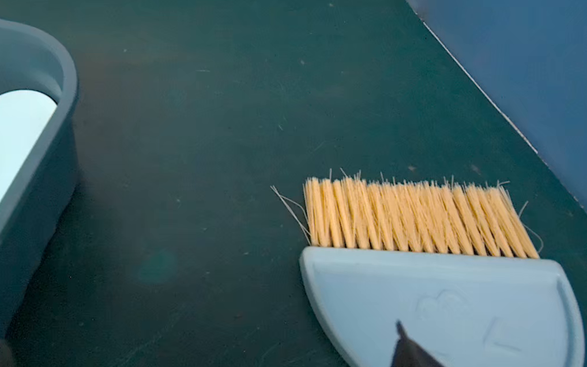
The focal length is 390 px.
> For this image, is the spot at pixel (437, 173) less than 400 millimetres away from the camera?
Yes
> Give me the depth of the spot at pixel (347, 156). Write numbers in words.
Two hundred fifty-four millimetres
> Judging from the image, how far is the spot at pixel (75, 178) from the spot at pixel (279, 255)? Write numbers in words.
One hundred eleven millimetres
